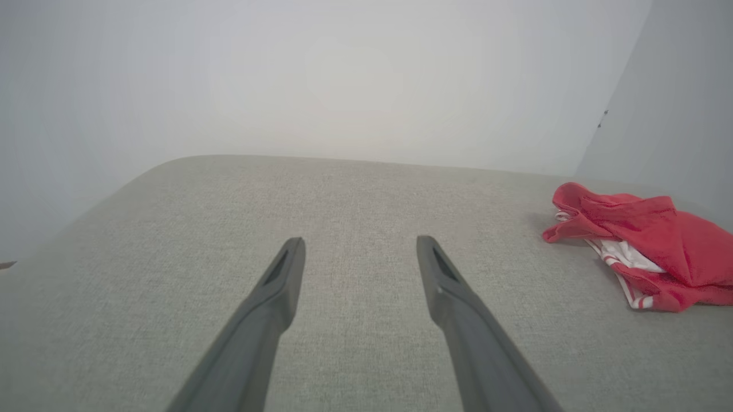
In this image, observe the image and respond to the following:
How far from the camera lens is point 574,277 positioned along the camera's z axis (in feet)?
0.954

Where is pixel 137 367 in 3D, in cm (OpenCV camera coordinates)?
(-16.3, 10.6, 19.1)

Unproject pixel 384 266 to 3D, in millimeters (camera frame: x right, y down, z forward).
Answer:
(18, 49, 283)

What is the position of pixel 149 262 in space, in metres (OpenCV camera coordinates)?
(-0.214, 0.044, 0.269)

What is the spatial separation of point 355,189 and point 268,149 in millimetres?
375

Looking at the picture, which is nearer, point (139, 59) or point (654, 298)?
point (654, 298)

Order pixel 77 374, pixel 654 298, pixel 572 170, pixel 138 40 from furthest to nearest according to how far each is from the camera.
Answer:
pixel 572 170, pixel 138 40, pixel 654 298, pixel 77 374

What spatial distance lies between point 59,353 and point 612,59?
1027mm

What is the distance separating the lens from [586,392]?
205mm

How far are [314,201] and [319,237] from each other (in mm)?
77

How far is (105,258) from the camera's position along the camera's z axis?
0.893 ft

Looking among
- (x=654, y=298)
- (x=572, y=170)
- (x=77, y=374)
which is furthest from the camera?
(x=572, y=170)

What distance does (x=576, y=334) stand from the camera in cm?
24.0

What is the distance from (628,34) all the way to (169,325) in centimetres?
98.5

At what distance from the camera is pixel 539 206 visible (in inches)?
16.03

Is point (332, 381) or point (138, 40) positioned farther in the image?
point (138, 40)

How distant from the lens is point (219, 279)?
0.257 m

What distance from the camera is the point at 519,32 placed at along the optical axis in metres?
0.586

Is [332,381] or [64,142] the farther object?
[64,142]

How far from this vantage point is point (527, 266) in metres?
0.299

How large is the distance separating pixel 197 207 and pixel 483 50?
2.094ft

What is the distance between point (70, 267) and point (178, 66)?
0.500 m

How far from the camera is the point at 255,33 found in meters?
0.556
